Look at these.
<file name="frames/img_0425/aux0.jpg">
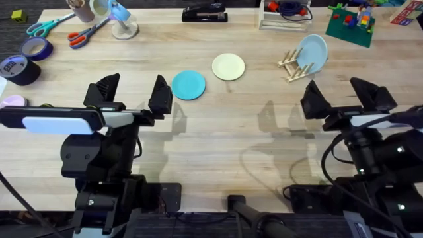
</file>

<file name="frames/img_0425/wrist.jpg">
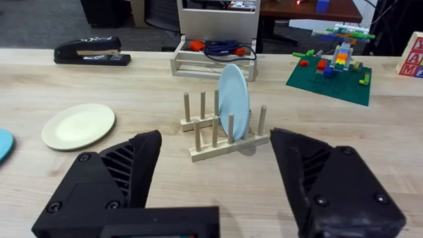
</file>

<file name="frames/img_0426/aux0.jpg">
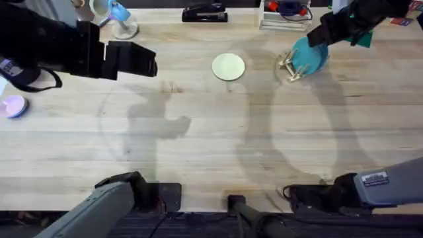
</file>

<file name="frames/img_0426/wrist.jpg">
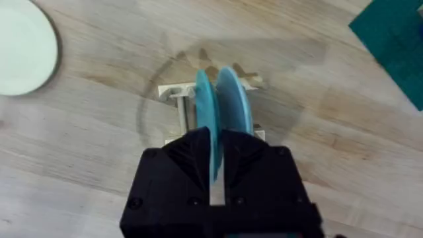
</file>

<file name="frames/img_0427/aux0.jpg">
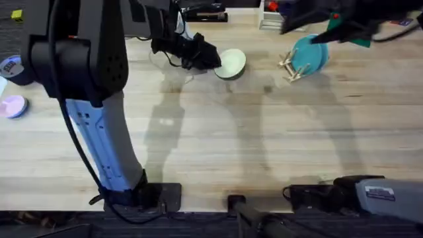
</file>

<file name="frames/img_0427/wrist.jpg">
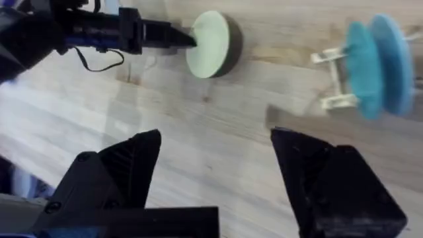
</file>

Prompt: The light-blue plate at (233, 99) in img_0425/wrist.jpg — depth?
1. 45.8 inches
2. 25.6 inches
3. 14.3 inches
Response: 3.

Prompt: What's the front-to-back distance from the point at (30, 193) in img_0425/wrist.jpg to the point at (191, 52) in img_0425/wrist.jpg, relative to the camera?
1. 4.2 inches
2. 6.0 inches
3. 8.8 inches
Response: 3.

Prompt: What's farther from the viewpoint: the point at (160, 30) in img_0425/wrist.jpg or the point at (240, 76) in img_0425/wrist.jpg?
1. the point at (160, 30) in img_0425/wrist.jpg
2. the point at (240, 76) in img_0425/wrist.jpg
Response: 1.

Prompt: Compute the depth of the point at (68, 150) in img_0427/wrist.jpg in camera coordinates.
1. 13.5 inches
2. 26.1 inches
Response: 2.

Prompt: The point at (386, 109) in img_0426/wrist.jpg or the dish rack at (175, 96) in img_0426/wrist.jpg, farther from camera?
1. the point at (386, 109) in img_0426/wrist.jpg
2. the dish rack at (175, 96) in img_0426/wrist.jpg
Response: 1.

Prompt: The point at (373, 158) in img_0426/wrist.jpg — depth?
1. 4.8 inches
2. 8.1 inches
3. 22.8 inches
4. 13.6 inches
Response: 4.

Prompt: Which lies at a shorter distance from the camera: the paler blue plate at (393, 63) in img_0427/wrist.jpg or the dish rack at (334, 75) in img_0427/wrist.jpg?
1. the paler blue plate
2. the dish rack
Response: 1.

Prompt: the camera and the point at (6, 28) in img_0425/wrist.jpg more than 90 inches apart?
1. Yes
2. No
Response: 1.

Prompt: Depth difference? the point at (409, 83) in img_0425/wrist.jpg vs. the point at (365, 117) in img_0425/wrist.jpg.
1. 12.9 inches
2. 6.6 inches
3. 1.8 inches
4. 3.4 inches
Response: 4.

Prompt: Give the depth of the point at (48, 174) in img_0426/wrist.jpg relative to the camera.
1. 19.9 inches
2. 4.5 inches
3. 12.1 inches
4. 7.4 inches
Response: 3.

